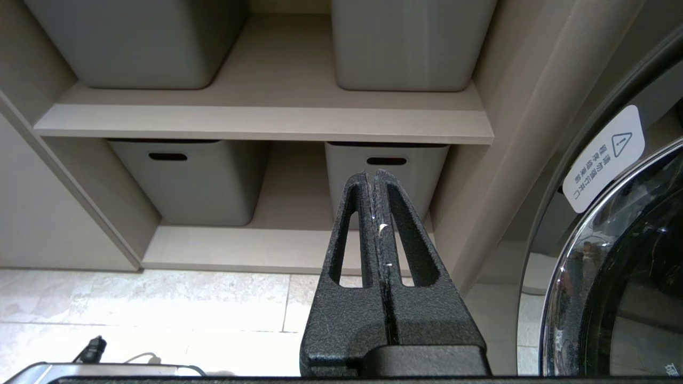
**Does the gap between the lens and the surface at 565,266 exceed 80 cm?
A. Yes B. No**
B

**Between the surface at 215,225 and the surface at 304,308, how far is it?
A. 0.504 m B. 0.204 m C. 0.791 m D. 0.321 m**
D

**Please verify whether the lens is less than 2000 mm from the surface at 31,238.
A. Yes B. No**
A

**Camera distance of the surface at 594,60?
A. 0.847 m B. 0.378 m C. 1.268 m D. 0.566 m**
B

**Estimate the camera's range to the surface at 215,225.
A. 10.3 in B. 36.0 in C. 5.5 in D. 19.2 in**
B

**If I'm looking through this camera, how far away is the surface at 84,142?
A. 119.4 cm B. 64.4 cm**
B

